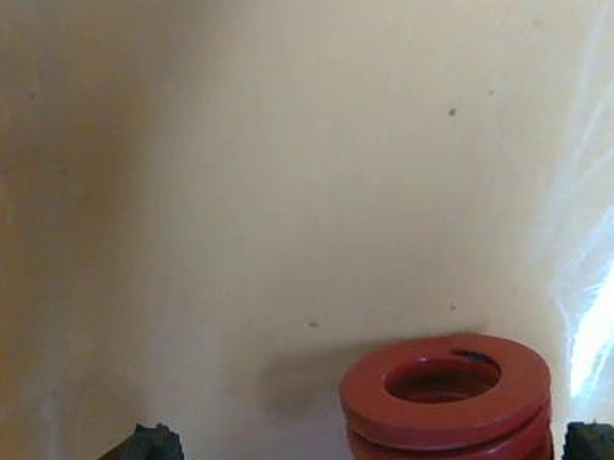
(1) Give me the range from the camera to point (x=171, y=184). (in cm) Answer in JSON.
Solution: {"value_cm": 10.4}
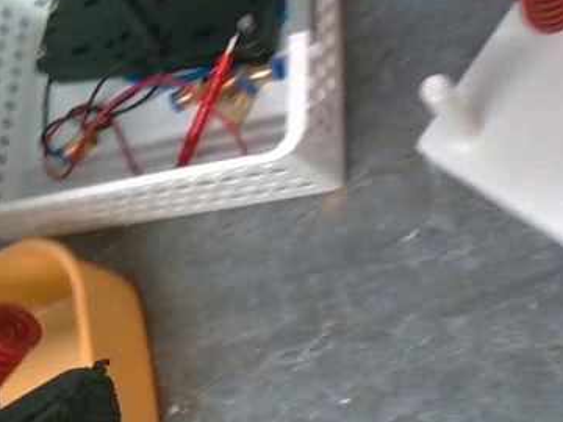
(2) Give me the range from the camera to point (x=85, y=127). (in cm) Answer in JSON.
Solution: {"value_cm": 44.4}
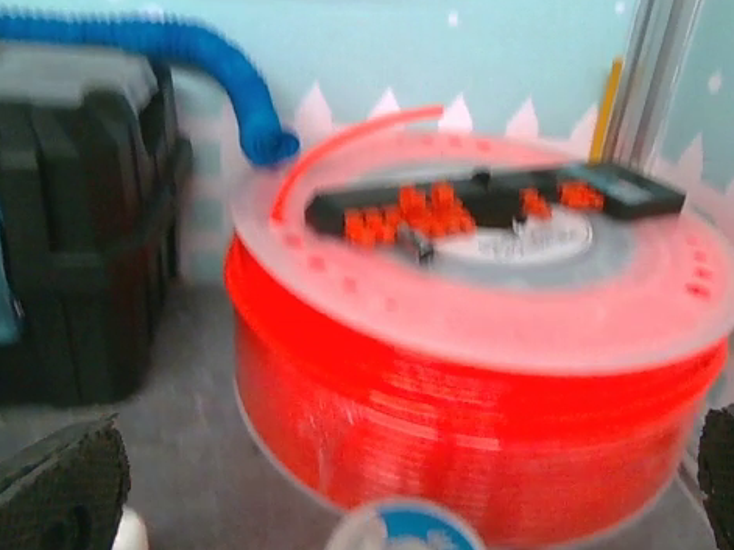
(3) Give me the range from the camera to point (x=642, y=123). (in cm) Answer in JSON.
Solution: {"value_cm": 49.1}
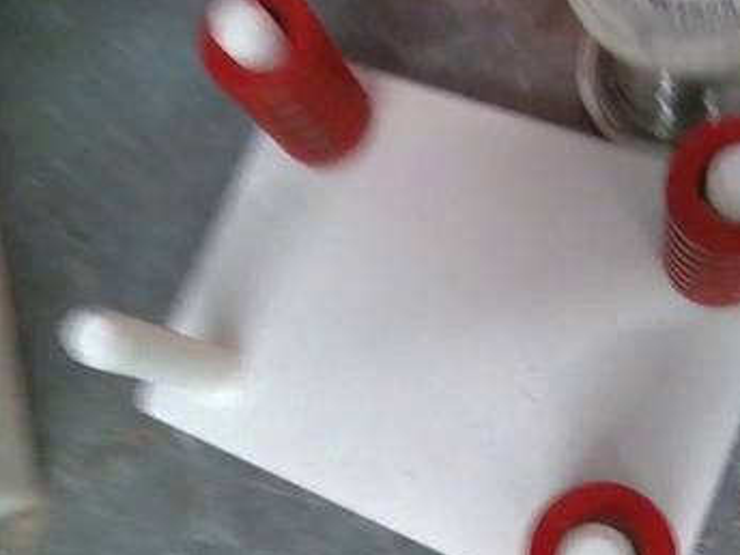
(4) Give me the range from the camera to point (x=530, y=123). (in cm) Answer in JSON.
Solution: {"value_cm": 23.5}
